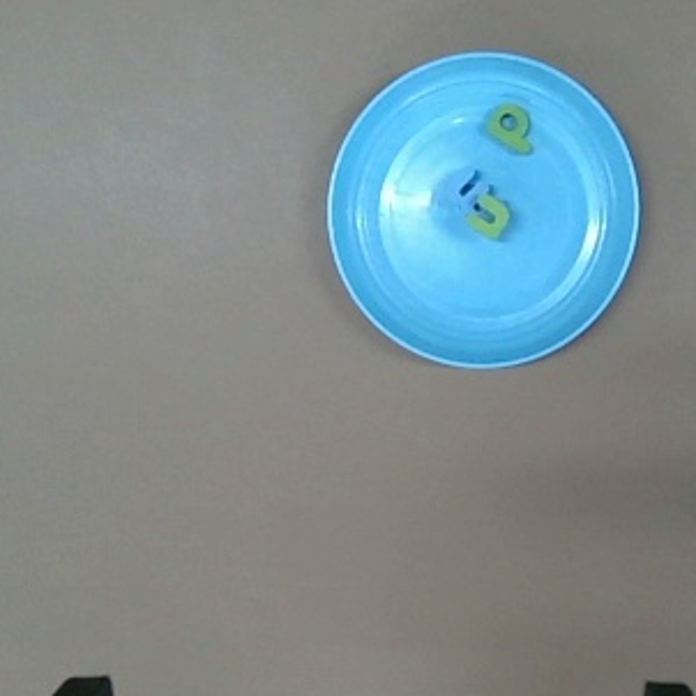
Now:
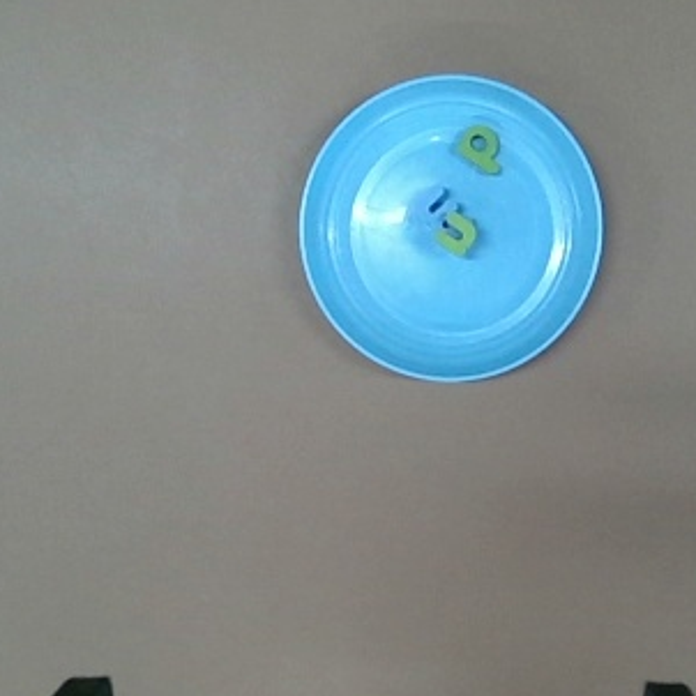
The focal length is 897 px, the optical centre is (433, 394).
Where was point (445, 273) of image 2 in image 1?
[478, 256]
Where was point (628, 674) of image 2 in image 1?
[668, 659]
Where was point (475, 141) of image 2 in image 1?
[505, 120]
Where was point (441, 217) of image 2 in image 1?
[472, 200]
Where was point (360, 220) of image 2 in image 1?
[389, 205]
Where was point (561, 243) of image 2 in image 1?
[596, 223]
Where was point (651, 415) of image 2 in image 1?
[691, 397]
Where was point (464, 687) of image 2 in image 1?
[505, 677]
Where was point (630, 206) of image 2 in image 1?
[666, 183]
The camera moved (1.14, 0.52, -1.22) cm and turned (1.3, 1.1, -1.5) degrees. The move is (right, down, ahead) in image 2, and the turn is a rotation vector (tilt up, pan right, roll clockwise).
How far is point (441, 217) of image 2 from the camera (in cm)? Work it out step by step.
In image 1: (472, 200)
Lens distortion: small
Without the rotation = (472, 200) rotated by (-1.3, -1.1, 1.5) degrees = (459, 222)
Parallax in x = 459 - 441 = 18 px
Pixels from centre = 459 - 433 = 26 px
Depth = (focal length · move right - pixels from centre · move ahead) / parallax = (897 · 1.14 - 26 · (-1.22)) / 18 = (1022.58 - (-31.72)) / 18 = 1054.3 / 18 = 58.6 cm
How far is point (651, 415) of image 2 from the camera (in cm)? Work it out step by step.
In image 1: (691, 397)
Lens distortion: small
Without the rotation = (691, 397) rotated by (-1.3, -1.1, 1.5) degrees = (672, 424)
Parallax in x = 672 - 651 = 21 px
Pixels from centre = 672 - 433 = 239 px
Depth = (focal length · move right - pixels from centre · move ahead) / parallax = (897 · 1.14 - 239 · (-1.22)) / 21 = (1022.58 - (-291.58)) / 21 = 1314.16 / 21 = 62.6 cm
